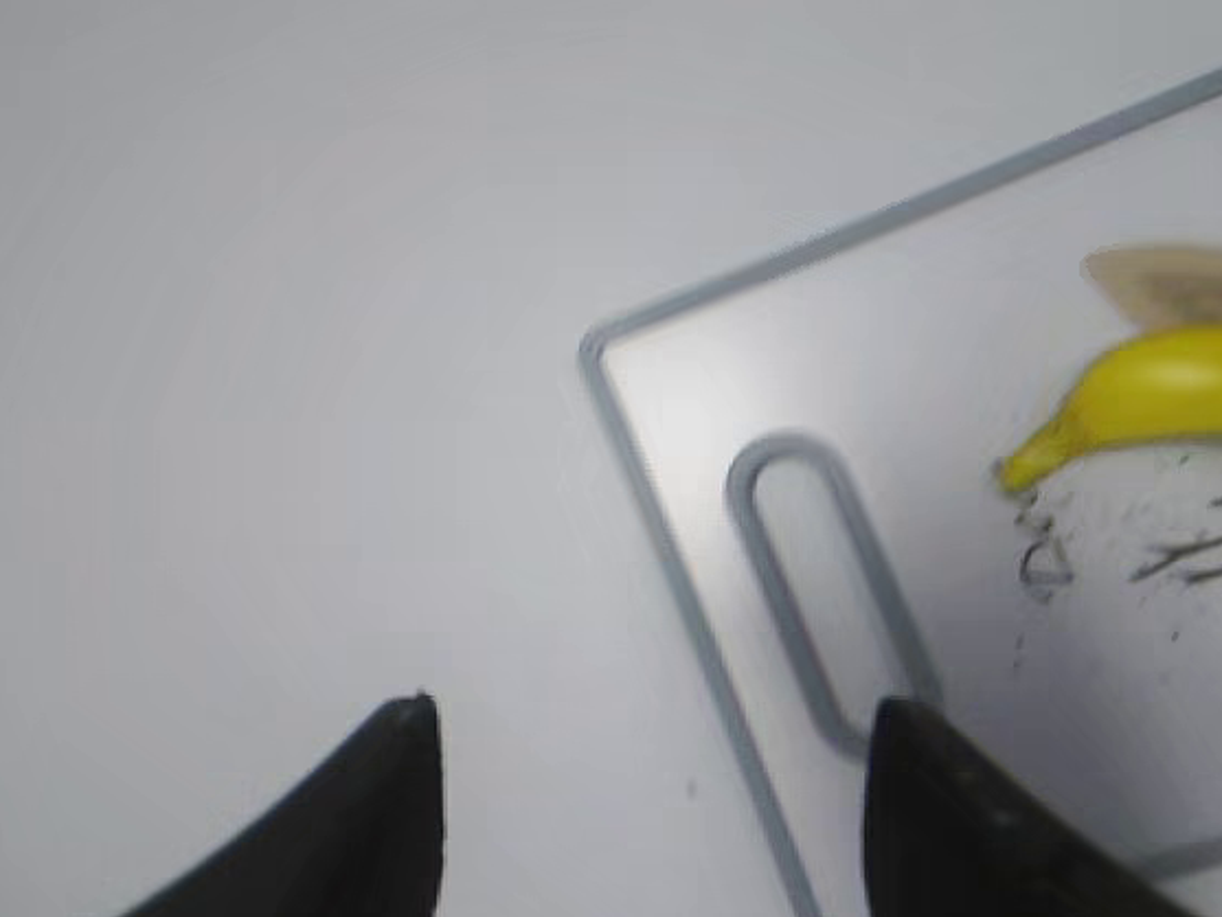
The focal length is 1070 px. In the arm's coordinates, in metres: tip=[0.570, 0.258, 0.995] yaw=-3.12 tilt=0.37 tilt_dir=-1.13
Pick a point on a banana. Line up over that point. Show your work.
Banana: at (1201, 382)
Spot straight below the gripper: (751, 583)
Error right in the image: about 0.121 m
Error up in the image: about 0.061 m
Image right, in the arm's axes = (cos(yaw), sin(yaw)) = (cos(-3.12), sin(-3.12)) = (-1.000, -0.022)
Image up, in the arm's axes = (-sin(yaw), cos(yaw)) = (0.022, -1.000)
Move = error right * image right + error up * image up = 0.121 * (-1.000, -0.022) + 0.061 * (0.022, -1.000) = (-0.120, -0.064) m
New position = tip + move = (0.570, 0.258) + (-0.120, -0.064) = (0.450, 0.194) m
Length of the move = sqrt((-0.120)^2 + (-0.064)^2) = 0.136 m
Lined up before moving (within 0.02 m)? 0.136 >= 0.02, so no
